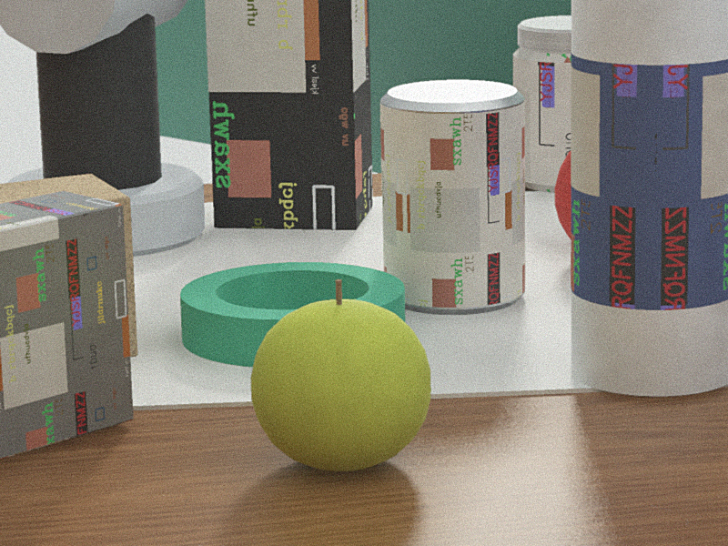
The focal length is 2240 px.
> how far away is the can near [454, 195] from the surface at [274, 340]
9.5 inches
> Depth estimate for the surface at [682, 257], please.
38.9 inches
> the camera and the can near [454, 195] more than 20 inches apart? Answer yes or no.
Yes
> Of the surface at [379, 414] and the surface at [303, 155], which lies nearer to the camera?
The surface at [379, 414]
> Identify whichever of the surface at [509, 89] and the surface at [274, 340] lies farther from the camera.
The surface at [509, 89]
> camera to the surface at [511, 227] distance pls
45.0 inches
